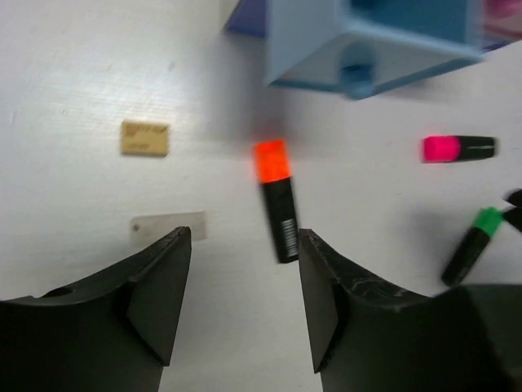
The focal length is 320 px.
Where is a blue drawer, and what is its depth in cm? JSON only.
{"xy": [368, 41], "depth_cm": 12.3}
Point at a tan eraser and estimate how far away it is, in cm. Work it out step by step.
Position in the image: (145, 139)
Opposite edges: (120, 137), (168, 139)
Size in the image = sqrt((168 - 120)^2 + (139 - 137)^2) = 48 px
True size ≈ 3.3 cm
Depth = focal length * true size / size in the image = 320 * 3.3 / 48 = 22.0 cm
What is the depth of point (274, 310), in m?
0.29
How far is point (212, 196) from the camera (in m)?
0.26
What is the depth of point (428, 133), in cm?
34.0
